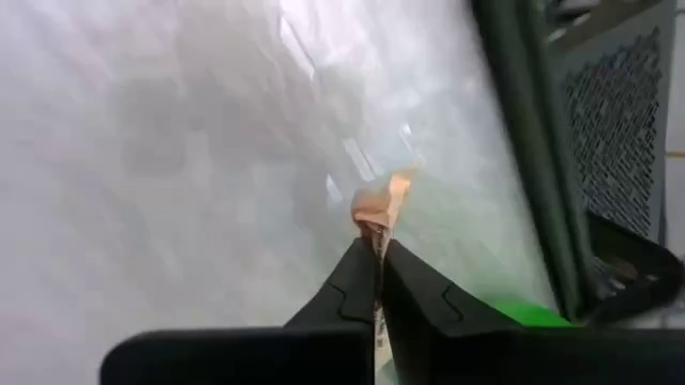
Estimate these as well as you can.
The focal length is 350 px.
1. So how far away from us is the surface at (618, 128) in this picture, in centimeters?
~58.8 centimeters
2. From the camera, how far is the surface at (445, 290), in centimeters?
~7.2 centimeters
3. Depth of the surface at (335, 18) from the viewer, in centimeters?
~13.1 centimeters
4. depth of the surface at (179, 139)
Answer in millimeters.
~133 millimeters
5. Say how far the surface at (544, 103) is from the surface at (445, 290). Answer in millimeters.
~133 millimeters
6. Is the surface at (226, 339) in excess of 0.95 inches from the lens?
yes
